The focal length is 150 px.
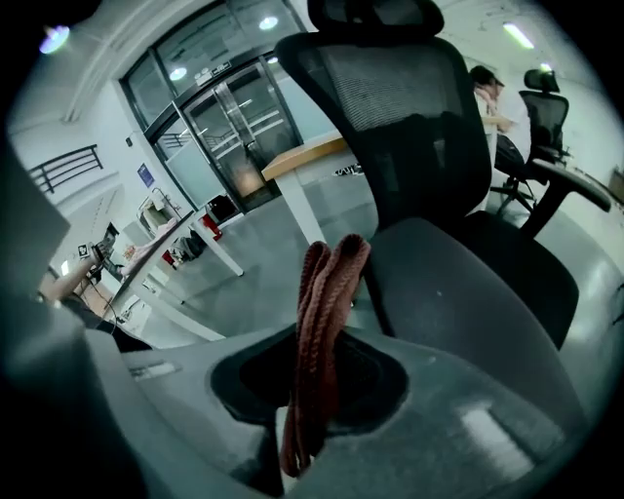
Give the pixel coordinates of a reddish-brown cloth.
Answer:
(326,301)

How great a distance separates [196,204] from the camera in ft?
8.256

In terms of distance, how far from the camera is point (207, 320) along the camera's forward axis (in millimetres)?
1096

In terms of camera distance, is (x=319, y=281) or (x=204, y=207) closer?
(x=319, y=281)

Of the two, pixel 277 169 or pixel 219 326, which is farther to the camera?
pixel 219 326

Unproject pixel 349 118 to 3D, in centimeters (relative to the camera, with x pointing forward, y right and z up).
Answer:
(19.3, 6.1, 22.7)

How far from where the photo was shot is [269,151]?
2226mm

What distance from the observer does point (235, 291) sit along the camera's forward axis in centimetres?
122.3

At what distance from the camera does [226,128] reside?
1.831 metres

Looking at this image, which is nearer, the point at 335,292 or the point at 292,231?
the point at 335,292

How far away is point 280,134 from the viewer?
2.073 meters

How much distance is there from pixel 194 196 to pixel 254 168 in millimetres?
1407

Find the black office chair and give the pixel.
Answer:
(459, 283)

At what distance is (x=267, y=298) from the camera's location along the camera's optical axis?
103.0 cm

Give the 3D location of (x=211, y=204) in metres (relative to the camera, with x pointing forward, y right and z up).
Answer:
(2.697, -2.171, 1.049)

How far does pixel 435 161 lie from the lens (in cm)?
23.3

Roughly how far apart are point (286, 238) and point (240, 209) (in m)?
1.848

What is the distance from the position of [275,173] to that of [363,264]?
0.281 metres

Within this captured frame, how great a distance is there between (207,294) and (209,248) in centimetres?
138.0
